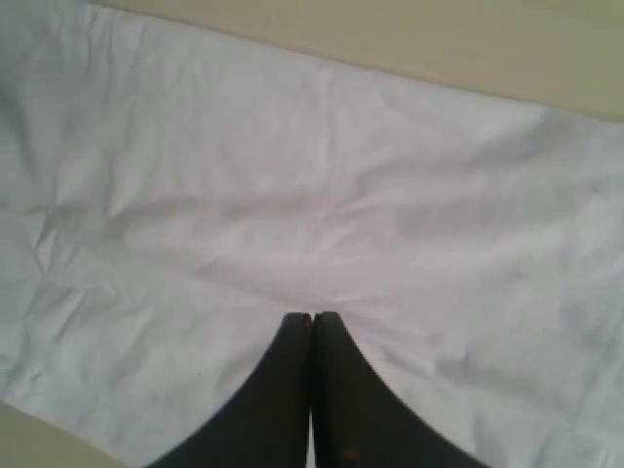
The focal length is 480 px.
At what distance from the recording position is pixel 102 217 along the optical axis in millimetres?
284

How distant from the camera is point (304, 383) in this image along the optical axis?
8.5cm

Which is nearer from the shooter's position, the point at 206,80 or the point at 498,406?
the point at 498,406

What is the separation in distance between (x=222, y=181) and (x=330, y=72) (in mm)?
82

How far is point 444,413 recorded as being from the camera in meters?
0.224

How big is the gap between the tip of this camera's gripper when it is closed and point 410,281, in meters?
0.122

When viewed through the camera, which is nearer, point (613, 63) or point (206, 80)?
point (613, 63)

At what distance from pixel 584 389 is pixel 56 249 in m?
0.289

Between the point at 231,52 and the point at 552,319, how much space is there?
0.693 feet

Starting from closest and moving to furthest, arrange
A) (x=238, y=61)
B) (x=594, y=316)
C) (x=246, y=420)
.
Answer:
(x=246, y=420), (x=594, y=316), (x=238, y=61)

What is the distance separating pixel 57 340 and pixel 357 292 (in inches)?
7.24

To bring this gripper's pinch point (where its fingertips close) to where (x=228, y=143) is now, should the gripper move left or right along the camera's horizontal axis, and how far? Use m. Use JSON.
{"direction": "left", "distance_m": 0.044}

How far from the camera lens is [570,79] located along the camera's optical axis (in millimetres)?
221

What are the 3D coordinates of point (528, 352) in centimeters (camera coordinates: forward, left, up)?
(21.6, -9.7, -6.1)

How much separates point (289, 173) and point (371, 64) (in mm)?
70

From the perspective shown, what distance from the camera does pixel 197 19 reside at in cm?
27.9

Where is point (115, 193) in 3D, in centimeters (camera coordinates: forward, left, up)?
(28.3, 11.4, 1.3)

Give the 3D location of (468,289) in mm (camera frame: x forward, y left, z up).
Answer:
(224, -73, -34)

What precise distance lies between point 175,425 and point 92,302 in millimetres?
86

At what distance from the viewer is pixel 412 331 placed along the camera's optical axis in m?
0.230

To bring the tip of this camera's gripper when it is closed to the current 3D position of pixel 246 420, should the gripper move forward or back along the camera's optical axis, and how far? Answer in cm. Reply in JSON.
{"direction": "back", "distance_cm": 4.8}

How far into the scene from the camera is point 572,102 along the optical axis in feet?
0.723

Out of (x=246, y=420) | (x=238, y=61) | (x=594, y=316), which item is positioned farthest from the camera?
(x=238, y=61)

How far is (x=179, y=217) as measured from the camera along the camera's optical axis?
270mm

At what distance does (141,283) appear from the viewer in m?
0.275

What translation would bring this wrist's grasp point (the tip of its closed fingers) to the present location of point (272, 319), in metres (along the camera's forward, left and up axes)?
(0.129, 0.019, -0.022)
